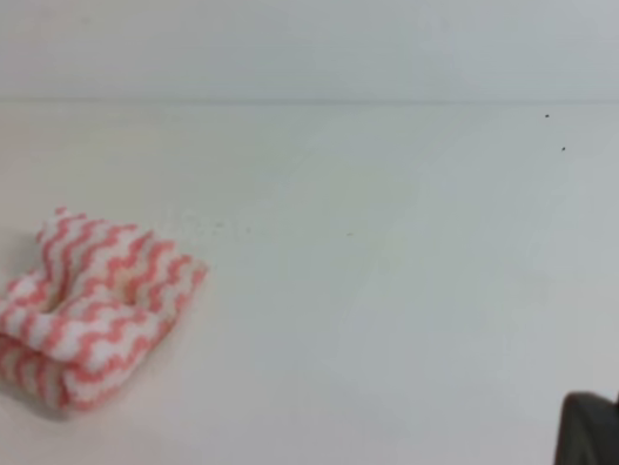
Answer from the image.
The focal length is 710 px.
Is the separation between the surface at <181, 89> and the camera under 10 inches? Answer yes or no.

no

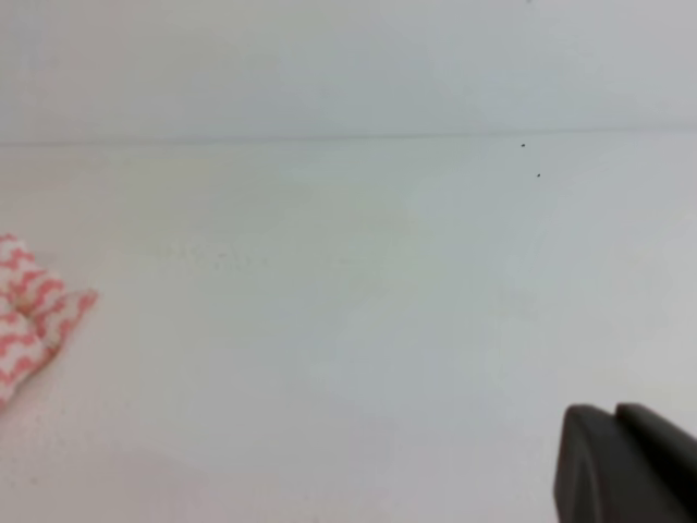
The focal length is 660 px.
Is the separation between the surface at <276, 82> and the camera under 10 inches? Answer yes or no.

no

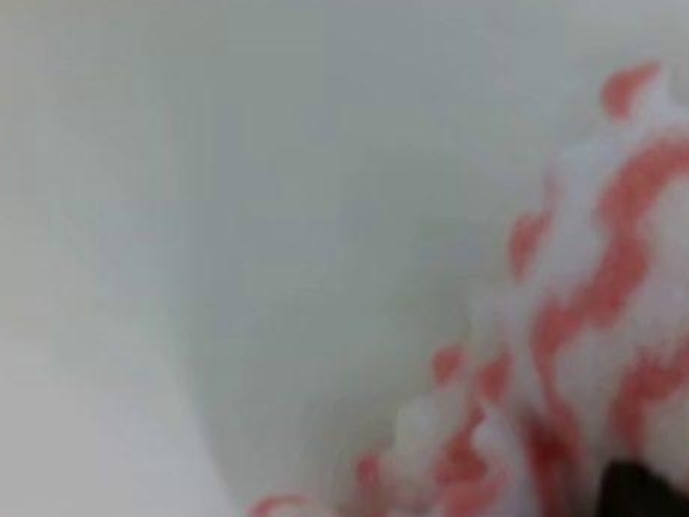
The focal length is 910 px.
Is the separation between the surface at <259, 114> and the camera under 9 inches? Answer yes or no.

yes

